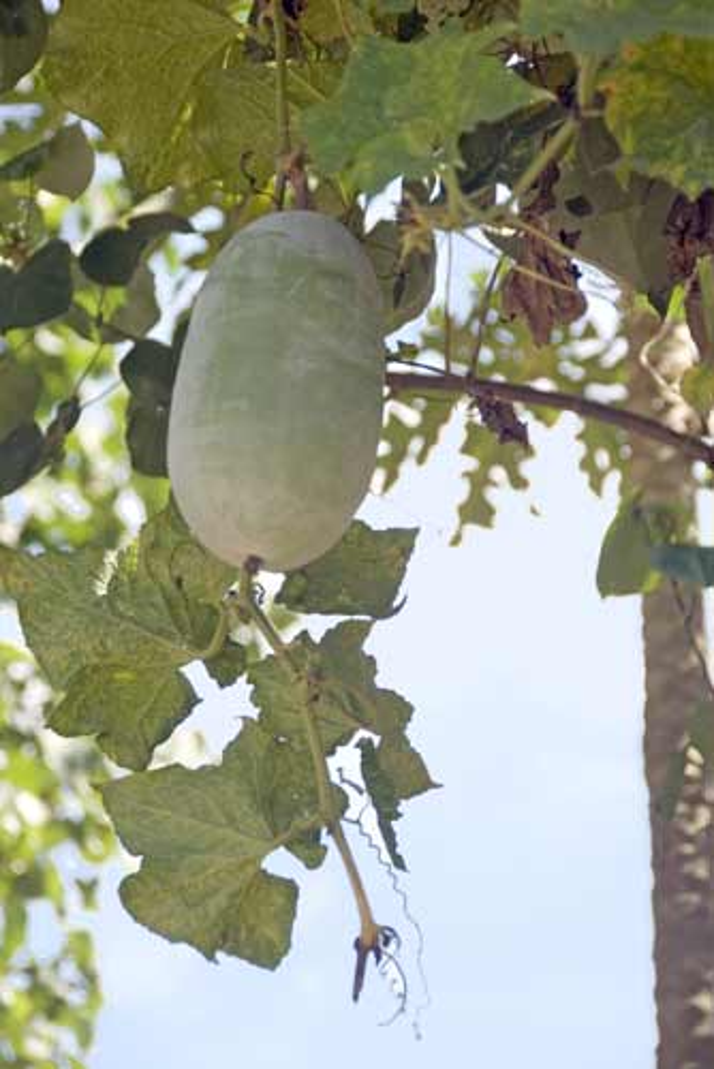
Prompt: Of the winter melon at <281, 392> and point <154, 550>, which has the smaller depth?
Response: winter melon at <281, 392>

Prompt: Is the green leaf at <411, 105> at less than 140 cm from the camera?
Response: No

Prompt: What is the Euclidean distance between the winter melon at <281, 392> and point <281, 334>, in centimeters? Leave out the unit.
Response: 7

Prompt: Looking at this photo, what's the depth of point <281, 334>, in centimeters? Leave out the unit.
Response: 279

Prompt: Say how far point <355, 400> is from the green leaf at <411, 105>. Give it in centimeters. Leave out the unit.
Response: 34

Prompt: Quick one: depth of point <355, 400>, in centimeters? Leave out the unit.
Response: 278

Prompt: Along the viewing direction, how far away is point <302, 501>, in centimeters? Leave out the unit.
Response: 273

